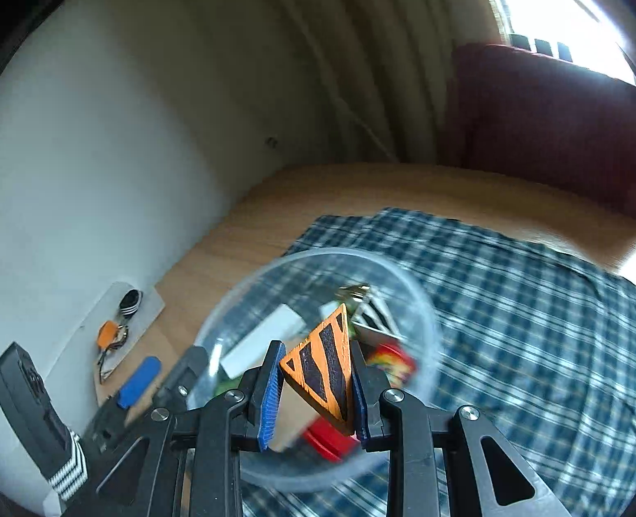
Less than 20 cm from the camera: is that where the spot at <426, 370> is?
Yes
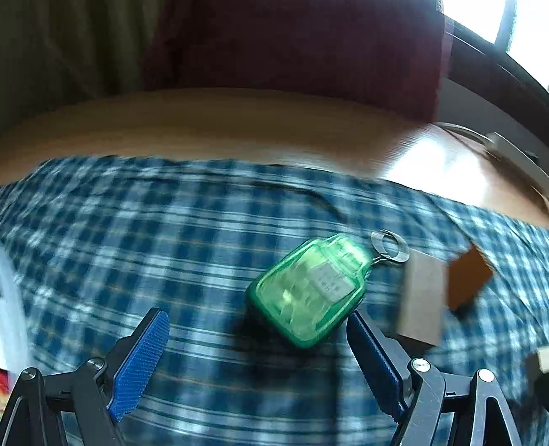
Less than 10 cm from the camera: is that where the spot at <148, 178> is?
No
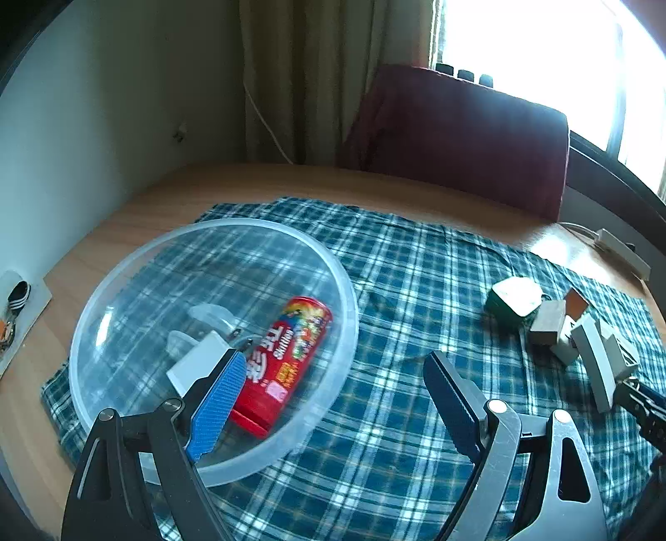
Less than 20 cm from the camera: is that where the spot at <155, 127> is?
No
